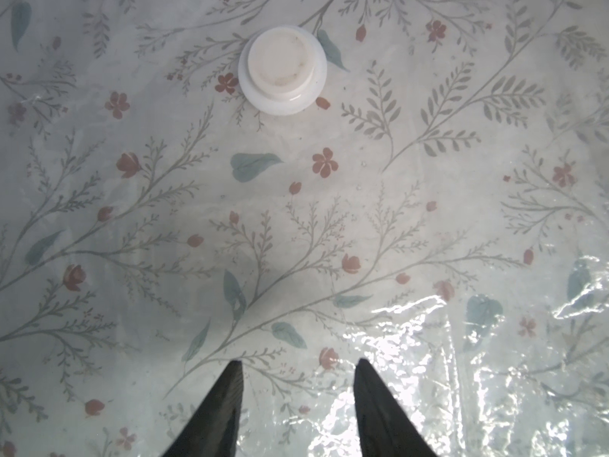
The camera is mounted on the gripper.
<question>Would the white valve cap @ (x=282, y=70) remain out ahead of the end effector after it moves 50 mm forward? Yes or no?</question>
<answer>yes</answer>
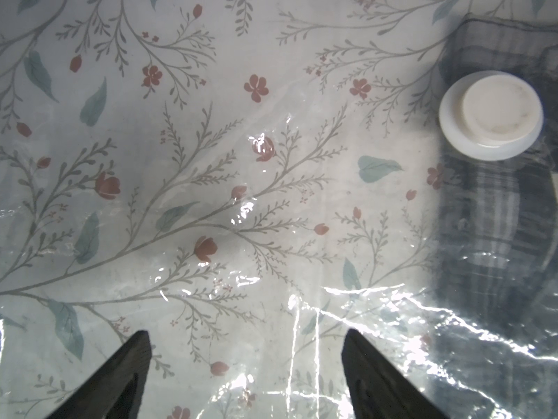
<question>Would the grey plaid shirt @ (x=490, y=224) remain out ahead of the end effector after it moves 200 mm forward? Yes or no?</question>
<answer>no</answer>
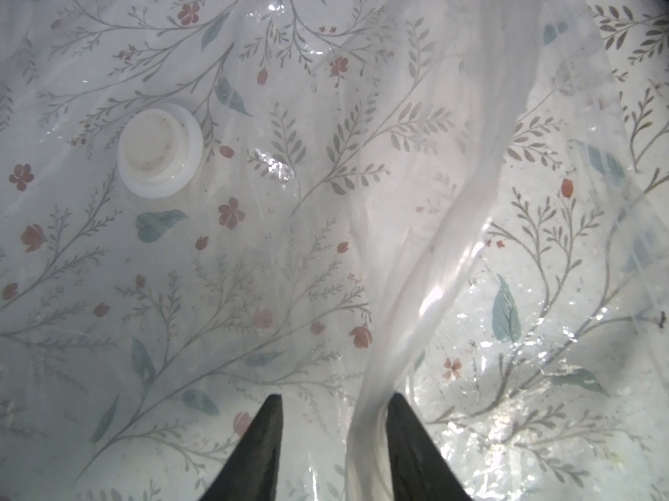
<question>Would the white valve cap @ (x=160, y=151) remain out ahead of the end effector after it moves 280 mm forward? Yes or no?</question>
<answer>no</answer>
